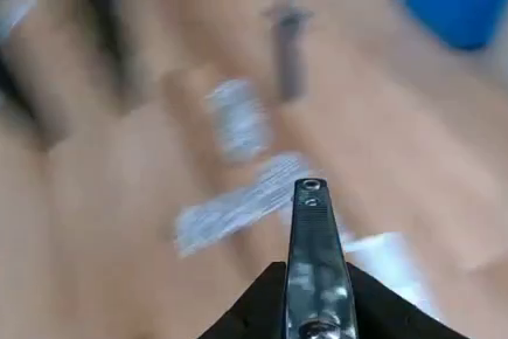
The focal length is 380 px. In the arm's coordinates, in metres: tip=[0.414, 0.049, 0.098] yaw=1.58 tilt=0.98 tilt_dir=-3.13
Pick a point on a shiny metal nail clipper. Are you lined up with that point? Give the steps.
Shiny metal nail clipper: pixel (321, 334)
Where the gripper would land if lowered straight down: (314, 274)
Error right in the image ≈ -0.002 m
Error up in the image ≈ -0.026 m
Image right, in the arm's axes = (cos(yaw), sin(yaw)) = (cos(1.58), sin(1.58)) = (-0.009, 1.000)
Image up, in the arm's axes = (-sin(yaw), cos(yaw)) = (-1.000, -0.009)
Move = error right * image right + error up * image up = -0.002 * (-0.009, 1.000) + (-0.026) * (-1.000, -0.009) = (0.026, -0.002) m
New position = tip + move = (0.414, 0.049) + (0.026, -0.002) = (0.440, 0.047) m
Length of the move = sqrt(0.026^2 + (-0.002)^2) = 0.026 m
Lined up (within 0.02 m)? 0.026 >= 0.02, so no
